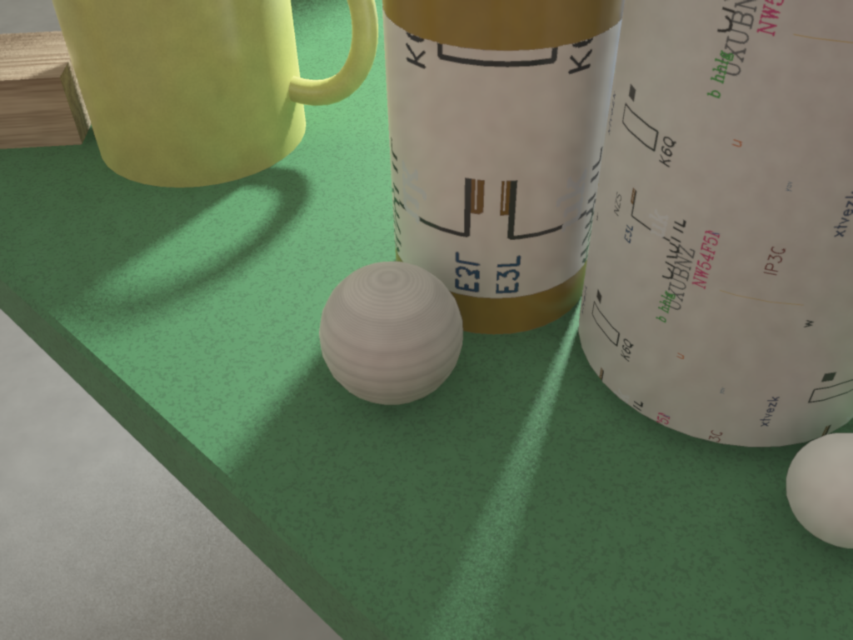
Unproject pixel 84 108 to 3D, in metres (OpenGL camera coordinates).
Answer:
(-0.148, 0.092, -0.355)

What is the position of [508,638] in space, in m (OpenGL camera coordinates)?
(0.018, -0.071, -0.182)

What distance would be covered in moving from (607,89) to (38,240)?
0.208 metres

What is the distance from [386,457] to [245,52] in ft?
0.543

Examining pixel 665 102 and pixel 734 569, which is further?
pixel 734 569

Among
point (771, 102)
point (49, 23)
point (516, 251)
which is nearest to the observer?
point (771, 102)

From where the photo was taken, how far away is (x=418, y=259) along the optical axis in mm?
250

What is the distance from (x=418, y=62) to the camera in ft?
0.677

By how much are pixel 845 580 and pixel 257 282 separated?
0.630 ft

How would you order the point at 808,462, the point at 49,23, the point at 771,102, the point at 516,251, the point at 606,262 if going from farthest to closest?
1. the point at 49,23
2. the point at 516,251
3. the point at 606,262
4. the point at 808,462
5. the point at 771,102

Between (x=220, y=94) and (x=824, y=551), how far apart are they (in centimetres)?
24.4

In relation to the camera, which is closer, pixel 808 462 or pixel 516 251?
pixel 808 462

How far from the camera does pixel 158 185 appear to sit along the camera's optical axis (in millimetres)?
323

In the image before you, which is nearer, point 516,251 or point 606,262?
point 606,262

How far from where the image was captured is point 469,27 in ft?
0.633

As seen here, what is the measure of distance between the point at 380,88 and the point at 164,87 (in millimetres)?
117

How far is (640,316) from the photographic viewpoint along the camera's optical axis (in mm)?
206

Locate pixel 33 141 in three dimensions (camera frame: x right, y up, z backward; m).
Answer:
(-0.166, 0.076, -0.346)

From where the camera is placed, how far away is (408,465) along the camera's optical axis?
0.219 metres

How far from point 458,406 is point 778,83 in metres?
0.121

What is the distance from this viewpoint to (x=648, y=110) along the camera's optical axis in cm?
17.8

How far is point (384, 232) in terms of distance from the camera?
0.978ft

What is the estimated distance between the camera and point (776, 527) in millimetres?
202
